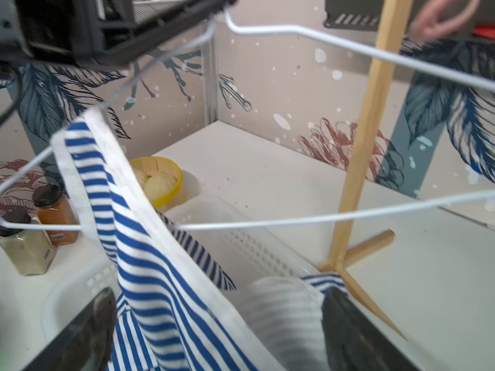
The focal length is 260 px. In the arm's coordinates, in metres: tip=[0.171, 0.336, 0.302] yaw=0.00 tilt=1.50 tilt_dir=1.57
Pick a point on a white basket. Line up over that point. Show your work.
White basket: at (250, 253)
Going straight down, the gripper lands: below the image
Offset right in the image ≈ 0.045 m
Offset up in the image ≈ 0.195 m
Image right, in the arm's axes = (cos(yaw), sin(yaw)) = (cos(0.00), sin(0.00)) = (1.000, 0.000)
Image up, in the arm's axes = (-sin(yaw), cos(yaw)) = (0.000, 1.000)
Move = offset right × image right + offset up × image up = 0.045 × (1.000, 0.000) + 0.195 × (0.000, 1.000) = (0.045, 0.195) m
Target = tip + move = (0.171, 0.336) + (0.045, 0.195) = (0.216, 0.531) m
Length of the move = √(0.045² + 0.195²) = 0.200 m
Lined up before the move (within 0.02 m)? 0.200 ≥ 0.02, so no
